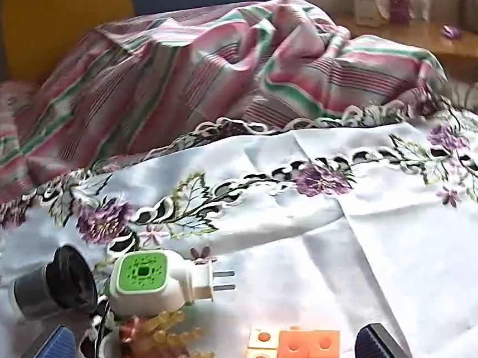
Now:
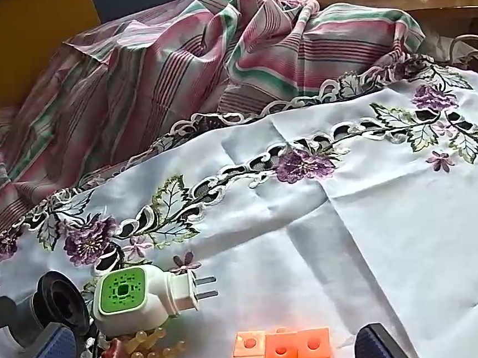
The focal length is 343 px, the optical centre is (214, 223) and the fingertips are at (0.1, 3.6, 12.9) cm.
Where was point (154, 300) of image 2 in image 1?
[174, 285]
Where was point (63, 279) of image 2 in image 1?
[77, 254]
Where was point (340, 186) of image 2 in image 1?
[356, 205]
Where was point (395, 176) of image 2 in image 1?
[407, 204]
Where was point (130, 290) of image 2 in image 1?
[150, 272]
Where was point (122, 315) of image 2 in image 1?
[140, 295]
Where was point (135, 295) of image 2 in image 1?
[155, 277]
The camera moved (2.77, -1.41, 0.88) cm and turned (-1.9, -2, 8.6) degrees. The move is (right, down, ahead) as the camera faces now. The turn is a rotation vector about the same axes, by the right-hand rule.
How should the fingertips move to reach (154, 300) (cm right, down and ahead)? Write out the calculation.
Match in image 1: (174, 285)
Lens distortion: small
Without the rotation = (174, 285) rotated by (1.9, 2, -8.6) degrees = (195, 278)
Parallax in x = 195 − 154 = 41 px
Pixels from centre = 195 − 214 = -19 px
Depth = (focal length × move right − pixels from centre × move ahead) / parallax = (343 × 2.77 − (-19) × 0.88) / 41 = (950.11 − (-16.72)) / 41 = 966.83 / 41 = 23.6 cm
Right of the camera ≈ -4.2 cm
Down from the camera ≈ 5.5 cm
From the fingertips = (right, down, depth) − fingertips = (-4.2, 5.5, 23.6) − (0.1, 3.6, 12.9) = (-4.3, 1.9, 10.7) cm
Is that point where the fingertips would close? no
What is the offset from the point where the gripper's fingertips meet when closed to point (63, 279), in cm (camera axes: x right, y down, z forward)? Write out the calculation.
Match in image 1: (77, 254)
Lens distortion: too large to triangulate
Depth ≈ 26.5 cm
Right of the camera ≈ -12.6 cm
Down from the camera ≈ 4.7 cm
From the fingertips = (right, down, depth) − fingertips = (-12.6, 4.7, 26.5) − (0.1, 3.6, 12.9) = (-12.7, 1.1, 13.6) cm
Is that point where the fingertips would close? no
